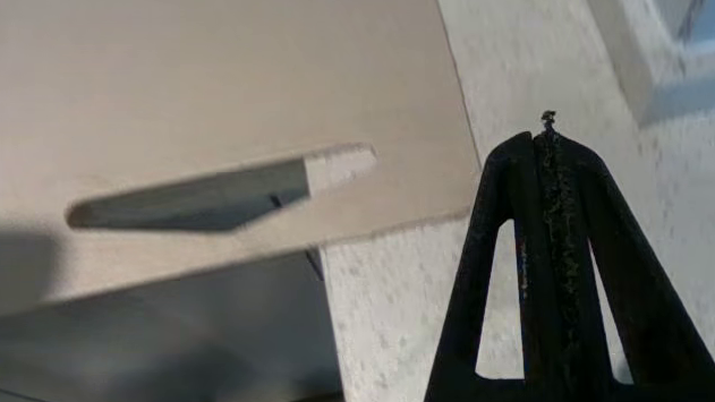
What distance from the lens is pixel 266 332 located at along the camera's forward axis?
2.315 ft

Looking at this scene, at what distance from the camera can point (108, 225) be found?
387 mm

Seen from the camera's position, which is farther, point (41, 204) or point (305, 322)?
point (305, 322)

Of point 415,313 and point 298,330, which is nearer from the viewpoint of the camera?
point 415,313

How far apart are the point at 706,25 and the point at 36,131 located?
1.087 ft

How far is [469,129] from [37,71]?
0.230 metres

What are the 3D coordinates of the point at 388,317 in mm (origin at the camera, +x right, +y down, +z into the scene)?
(14, 53, 337)

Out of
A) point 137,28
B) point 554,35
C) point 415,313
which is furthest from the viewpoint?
point 137,28

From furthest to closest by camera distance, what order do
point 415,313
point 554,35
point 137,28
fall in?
1. point 137,28
2. point 554,35
3. point 415,313

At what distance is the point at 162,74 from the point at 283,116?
7.1 cm

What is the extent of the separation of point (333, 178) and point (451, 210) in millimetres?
61

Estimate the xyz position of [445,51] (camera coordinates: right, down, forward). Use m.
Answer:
(0.046, -0.079, 0.383)

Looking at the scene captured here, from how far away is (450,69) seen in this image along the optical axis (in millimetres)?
378

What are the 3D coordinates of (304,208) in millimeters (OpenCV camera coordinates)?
(-25, 3, 360)

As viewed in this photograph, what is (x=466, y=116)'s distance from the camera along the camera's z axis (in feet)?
1.202

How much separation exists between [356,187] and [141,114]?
12.0 cm

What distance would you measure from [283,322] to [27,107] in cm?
33.3

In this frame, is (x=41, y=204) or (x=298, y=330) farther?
(x=298, y=330)

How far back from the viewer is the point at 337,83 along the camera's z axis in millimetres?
385

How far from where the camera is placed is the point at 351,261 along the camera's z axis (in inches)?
13.79

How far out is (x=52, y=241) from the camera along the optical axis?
37.2 centimetres

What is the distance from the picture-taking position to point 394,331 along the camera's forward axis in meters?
0.334

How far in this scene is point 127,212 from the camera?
1.257ft
